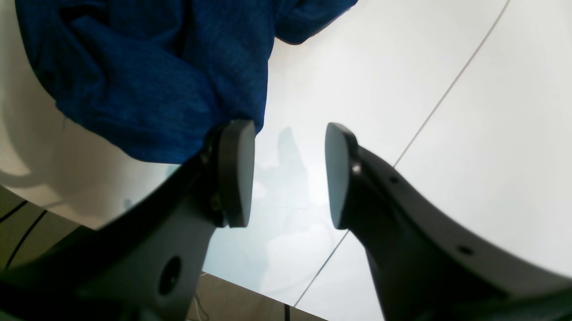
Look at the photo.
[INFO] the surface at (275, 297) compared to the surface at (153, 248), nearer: the surface at (153, 248)
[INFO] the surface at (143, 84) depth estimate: 5.4 inches
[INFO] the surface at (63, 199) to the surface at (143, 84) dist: 5.4 inches
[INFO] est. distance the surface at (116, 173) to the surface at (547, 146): 13.8 inches
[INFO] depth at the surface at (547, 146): 7.9 inches
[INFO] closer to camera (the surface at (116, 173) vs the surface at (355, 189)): the surface at (355, 189)
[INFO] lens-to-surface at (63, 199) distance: 7.7 inches
